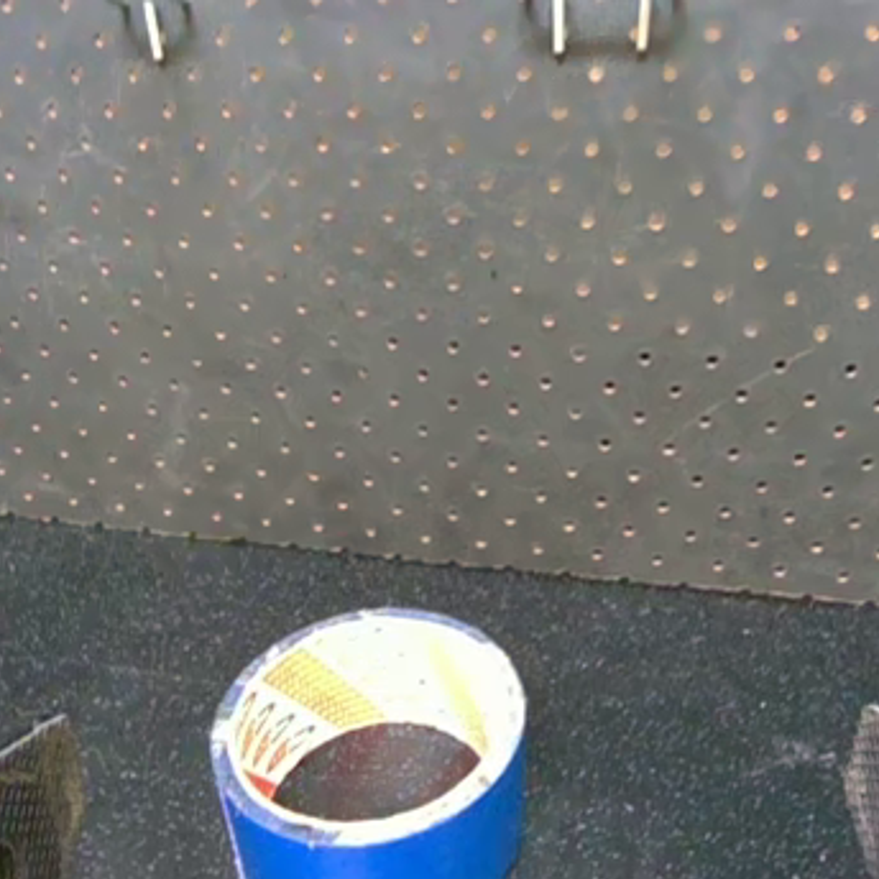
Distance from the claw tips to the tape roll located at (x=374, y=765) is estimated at 20.0 cm.
